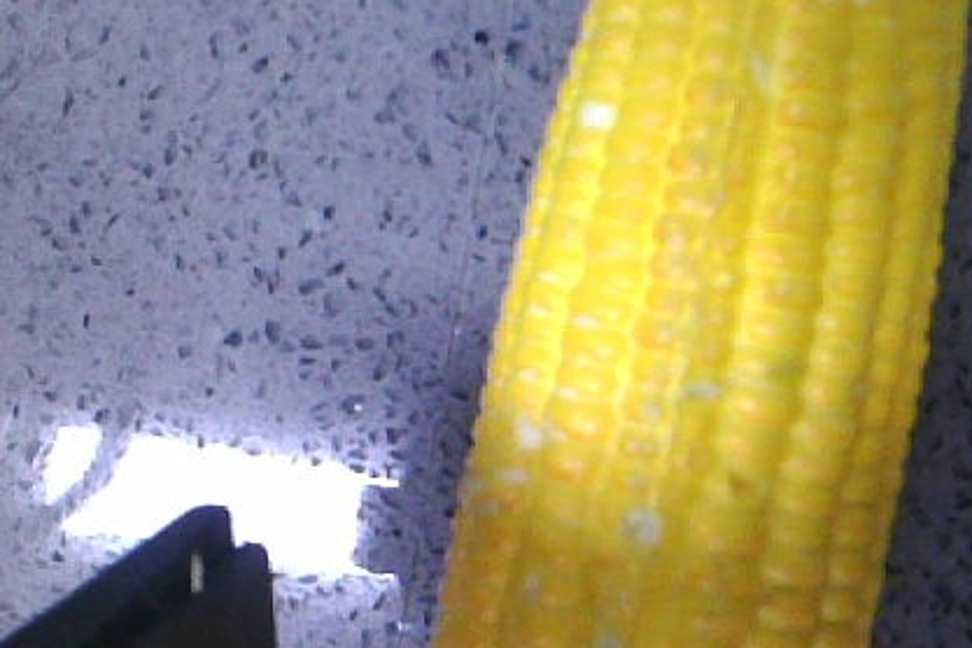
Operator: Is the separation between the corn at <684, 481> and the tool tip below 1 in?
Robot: Yes.
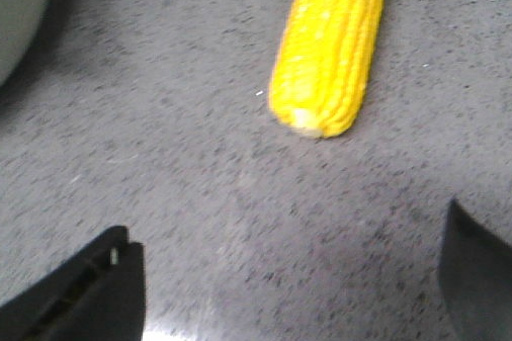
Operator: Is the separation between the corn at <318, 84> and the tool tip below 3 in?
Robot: No.
